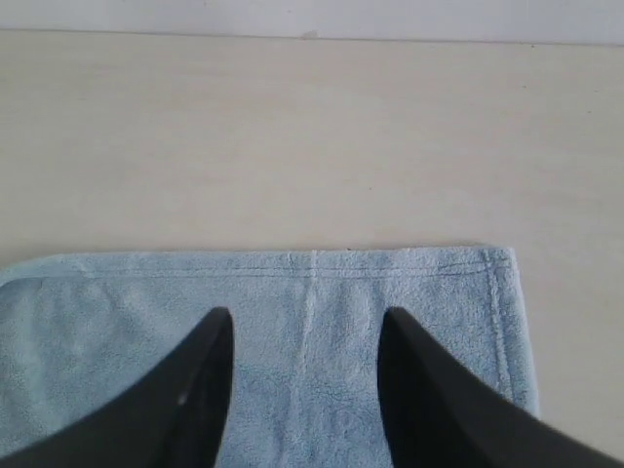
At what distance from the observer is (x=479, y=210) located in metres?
0.384

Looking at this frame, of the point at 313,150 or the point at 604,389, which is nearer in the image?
the point at 604,389

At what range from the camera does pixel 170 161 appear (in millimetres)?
487

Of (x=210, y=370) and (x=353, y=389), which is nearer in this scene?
(x=210, y=370)

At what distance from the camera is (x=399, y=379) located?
0.099 metres

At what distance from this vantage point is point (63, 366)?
1.296ft

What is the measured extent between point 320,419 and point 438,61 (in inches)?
13.30

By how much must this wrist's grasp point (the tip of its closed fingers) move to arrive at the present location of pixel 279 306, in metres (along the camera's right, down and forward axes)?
(-0.024, 0.042, 0.264)

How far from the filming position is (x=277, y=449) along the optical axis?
33.2 centimetres

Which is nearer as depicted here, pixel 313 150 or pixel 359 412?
pixel 359 412

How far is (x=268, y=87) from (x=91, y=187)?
21.0 cm

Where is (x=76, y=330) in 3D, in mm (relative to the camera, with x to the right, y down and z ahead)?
(-197, 98, 409)

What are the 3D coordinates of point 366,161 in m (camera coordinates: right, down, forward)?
(0.050, -0.047, 0.431)

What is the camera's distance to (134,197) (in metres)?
0.476

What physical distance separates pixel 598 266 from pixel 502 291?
6.8 centimetres

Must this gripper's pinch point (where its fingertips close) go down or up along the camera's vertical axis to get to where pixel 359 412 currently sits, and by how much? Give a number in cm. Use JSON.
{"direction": "down", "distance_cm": 10.6}

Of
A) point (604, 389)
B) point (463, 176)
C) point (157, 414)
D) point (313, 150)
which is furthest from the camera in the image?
point (313, 150)

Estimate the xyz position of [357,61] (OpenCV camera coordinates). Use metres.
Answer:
(0.048, -0.155, 0.490)

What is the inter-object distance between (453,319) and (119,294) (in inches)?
10.86

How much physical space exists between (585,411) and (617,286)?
3.51 inches

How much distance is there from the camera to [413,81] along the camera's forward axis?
0.461 meters

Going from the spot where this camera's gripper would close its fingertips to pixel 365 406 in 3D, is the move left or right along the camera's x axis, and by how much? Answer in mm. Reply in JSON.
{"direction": "right", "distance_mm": 39}

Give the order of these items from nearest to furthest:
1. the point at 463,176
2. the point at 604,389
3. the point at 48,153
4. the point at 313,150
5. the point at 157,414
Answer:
the point at 157,414
the point at 604,389
the point at 463,176
the point at 313,150
the point at 48,153

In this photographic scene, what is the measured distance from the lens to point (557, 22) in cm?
42.1

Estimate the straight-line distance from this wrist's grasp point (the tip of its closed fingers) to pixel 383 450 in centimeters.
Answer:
24.2

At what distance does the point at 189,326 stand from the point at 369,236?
162 mm

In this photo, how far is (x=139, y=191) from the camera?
1.568 feet
